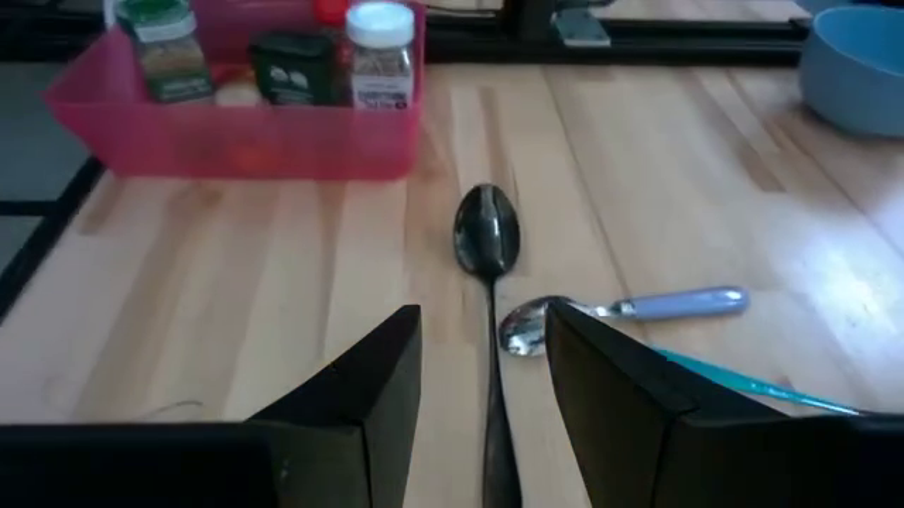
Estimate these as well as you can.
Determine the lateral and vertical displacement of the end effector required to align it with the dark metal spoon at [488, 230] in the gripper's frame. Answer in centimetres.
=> right by 1.4 cm, down by 3.6 cm
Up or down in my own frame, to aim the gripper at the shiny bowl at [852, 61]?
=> up
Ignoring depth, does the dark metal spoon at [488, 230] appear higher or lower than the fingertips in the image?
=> higher
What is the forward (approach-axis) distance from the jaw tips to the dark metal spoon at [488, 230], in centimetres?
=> 18.6 cm
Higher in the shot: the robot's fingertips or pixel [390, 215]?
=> pixel [390, 215]
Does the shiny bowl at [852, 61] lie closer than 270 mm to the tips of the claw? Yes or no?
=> no
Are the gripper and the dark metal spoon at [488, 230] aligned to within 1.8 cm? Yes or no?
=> no
